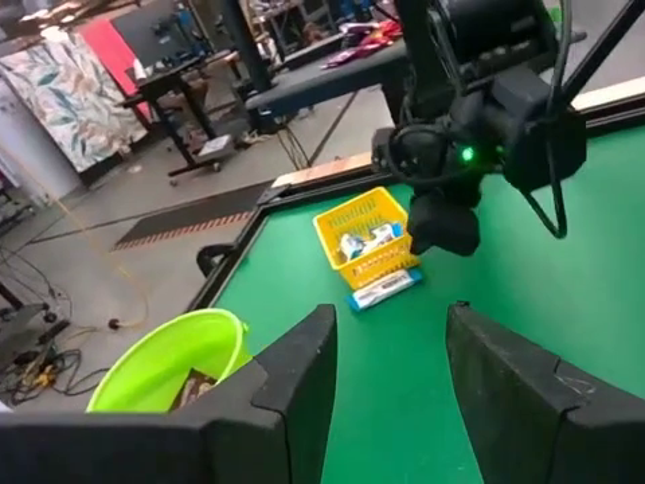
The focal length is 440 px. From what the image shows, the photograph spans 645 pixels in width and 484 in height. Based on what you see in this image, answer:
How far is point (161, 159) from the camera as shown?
5.773m

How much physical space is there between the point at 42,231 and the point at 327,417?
606.5 centimetres

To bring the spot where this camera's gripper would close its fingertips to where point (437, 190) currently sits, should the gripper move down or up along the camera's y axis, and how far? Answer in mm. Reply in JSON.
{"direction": "up", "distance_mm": 67}

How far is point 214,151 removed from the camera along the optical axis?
15.358 ft

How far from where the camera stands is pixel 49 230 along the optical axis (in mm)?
5230

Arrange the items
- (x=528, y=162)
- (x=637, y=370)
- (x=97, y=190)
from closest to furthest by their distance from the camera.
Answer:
(x=528, y=162) < (x=637, y=370) < (x=97, y=190)

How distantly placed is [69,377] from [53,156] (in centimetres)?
454.4

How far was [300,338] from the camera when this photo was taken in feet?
0.278

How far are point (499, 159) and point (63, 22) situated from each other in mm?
6823

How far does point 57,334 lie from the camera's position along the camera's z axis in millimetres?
3010

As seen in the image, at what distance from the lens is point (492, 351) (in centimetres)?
7.6

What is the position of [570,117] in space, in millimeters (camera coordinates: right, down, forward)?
(172, -86, 289)

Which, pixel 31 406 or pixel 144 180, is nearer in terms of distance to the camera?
pixel 31 406

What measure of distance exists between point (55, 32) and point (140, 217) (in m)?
3.228

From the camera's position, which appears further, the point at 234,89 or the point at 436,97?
the point at 234,89

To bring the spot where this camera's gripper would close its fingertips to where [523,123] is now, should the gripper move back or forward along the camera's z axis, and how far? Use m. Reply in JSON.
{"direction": "forward", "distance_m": 0.185}

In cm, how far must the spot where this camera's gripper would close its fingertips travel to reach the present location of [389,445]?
30.2

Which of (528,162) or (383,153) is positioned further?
(383,153)

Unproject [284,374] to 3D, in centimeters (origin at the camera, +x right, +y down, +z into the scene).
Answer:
(-0.6, 2.1, 7.0)

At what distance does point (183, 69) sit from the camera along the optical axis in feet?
13.514

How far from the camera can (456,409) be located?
0.365 meters

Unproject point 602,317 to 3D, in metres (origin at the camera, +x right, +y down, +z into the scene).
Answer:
(0.255, 0.069, 0.375)

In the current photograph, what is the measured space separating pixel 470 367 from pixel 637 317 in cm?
37.0

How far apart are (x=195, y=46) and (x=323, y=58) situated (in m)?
3.422

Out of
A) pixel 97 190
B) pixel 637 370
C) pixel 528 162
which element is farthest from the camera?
pixel 97 190

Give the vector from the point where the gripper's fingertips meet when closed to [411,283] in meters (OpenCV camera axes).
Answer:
(0.090, 0.029, 0.407)

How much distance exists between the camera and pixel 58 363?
267.6 centimetres
